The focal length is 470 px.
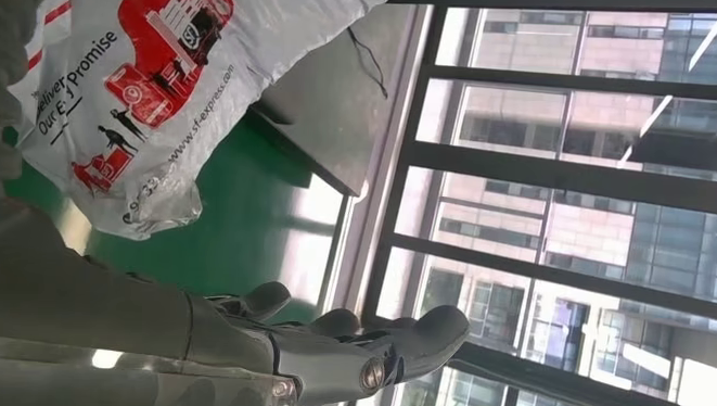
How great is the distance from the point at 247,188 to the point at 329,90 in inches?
7.84

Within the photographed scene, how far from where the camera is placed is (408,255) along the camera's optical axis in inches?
132.14

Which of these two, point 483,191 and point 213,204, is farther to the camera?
point 483,191

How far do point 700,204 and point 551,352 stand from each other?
1.272m

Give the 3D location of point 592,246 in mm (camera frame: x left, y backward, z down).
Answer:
(-1479, -3002, 278)

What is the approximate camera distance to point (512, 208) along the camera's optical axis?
10.607 ft

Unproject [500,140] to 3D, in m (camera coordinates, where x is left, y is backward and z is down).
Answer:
(-1.018, -3.398, -0.448)

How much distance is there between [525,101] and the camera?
342.4 cm

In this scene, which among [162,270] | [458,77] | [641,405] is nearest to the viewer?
[162,270]

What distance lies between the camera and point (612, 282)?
2900mm

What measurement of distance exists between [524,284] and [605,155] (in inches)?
40.17

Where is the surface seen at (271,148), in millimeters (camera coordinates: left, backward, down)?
(119, -636, -75)

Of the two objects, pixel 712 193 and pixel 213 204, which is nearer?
pixel 213 204

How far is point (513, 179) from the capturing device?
10.812ft

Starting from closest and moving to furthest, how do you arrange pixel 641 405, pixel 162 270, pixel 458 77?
pixel 162 270 < pixel 641 405 < pixel 458 77

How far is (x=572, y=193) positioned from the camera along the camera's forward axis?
3151 mm

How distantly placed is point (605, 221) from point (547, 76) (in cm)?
113.7

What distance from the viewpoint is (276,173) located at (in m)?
0.657

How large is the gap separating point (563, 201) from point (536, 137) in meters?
0.497

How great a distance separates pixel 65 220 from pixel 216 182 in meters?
0.191

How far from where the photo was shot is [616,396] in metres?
2.673

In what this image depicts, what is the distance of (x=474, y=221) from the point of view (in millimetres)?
3285
